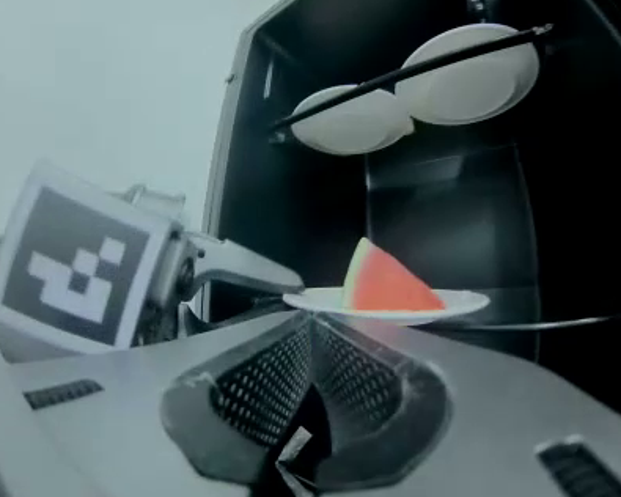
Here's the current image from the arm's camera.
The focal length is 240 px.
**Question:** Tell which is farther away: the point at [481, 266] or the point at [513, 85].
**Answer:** the point at [481, 266]

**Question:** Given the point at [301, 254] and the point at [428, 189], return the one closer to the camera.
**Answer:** the point at [301, 254]

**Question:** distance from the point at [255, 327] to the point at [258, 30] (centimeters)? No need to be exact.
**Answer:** 35cm

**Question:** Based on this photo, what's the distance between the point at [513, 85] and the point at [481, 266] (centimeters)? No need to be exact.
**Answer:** 27cm

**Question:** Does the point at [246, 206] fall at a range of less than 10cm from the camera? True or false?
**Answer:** false

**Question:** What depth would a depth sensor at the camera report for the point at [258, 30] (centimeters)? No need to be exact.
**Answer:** 23cm

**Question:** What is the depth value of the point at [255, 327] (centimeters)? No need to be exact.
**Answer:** 9cm

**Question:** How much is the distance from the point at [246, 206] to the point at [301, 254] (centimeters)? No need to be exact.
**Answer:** 10cm

